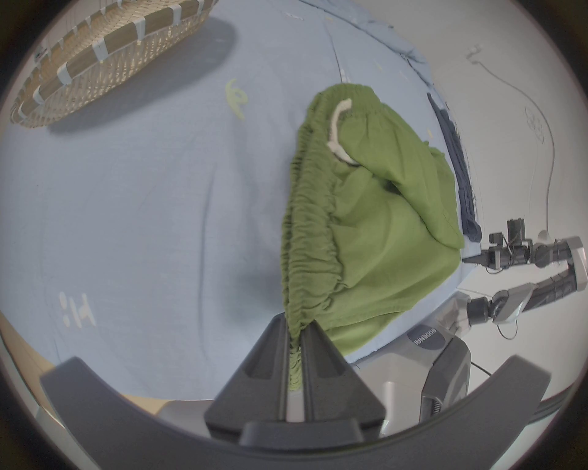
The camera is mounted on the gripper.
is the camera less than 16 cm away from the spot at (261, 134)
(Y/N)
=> Y
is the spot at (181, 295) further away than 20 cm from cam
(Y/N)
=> N
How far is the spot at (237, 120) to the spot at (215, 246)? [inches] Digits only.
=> 4.3
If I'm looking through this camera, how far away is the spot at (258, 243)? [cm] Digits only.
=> 11.9
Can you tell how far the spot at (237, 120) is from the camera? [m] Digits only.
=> 0.116
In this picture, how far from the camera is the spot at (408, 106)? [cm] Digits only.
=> 26.8
